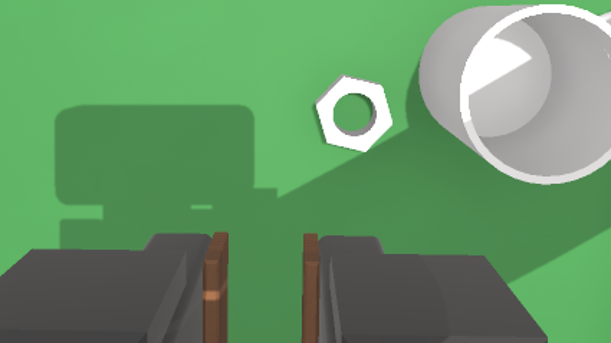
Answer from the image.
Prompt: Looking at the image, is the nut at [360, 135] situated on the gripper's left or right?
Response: right

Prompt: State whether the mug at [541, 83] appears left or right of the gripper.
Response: right

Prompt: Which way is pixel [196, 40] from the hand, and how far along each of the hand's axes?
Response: 44 mm left, 34 mm up, 256 mm forward

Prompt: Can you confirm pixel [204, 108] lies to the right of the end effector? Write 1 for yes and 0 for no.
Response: 0

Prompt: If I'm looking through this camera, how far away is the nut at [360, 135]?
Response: 373 mm

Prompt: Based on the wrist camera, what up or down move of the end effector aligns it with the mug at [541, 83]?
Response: 13 mm up

